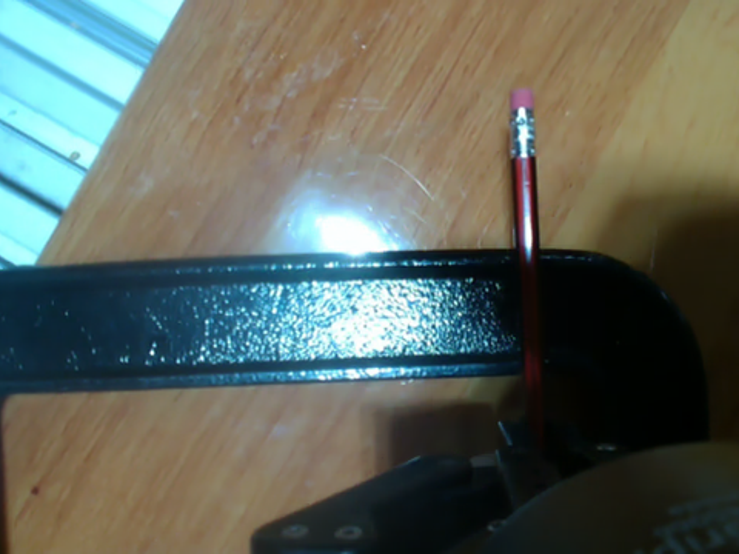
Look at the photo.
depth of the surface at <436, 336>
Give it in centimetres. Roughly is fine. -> 25 cm
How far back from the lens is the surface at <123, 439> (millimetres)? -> 270 mm
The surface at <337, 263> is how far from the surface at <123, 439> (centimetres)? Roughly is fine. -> 11 cm
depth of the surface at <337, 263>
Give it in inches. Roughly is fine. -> 10 in
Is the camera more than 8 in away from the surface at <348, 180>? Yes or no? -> yes
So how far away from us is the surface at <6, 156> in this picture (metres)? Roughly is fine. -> 0.27 m
